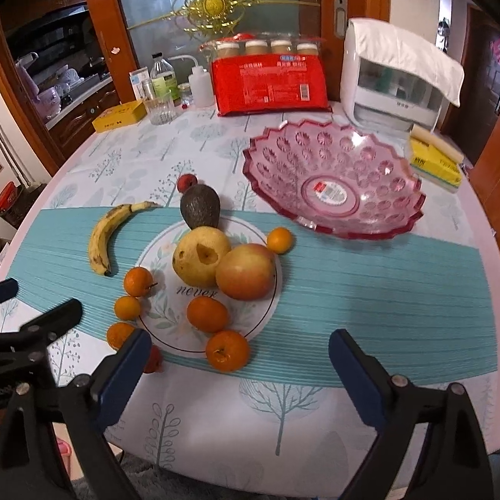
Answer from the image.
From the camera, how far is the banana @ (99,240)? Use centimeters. 31.6 centimeters from the camera.
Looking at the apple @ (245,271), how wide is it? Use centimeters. Best guess: 6.1 centimeters.
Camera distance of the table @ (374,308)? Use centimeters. Somewhere near 25.8 centimeters.
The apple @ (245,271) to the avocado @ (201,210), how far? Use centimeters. Straight line: 11.9 centimeters.
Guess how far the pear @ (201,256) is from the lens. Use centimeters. Roughly 26.0 centimeters from the viewpoint.
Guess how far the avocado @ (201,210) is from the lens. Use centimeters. Estimated at 29.9 centimeters.
